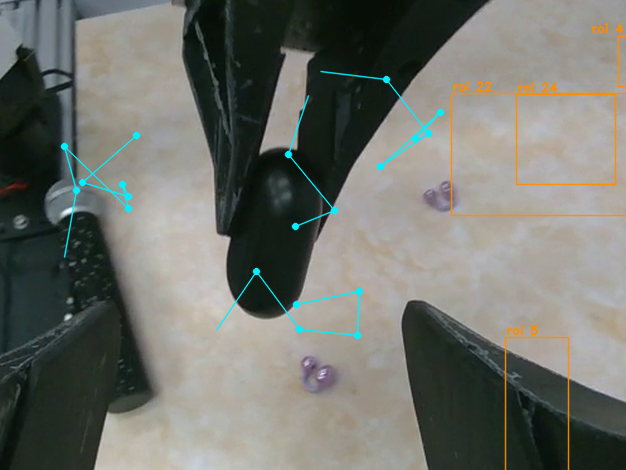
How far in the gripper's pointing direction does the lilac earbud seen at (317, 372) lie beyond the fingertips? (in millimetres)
126 millimetres

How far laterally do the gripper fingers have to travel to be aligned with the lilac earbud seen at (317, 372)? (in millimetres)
right 39 millimetres

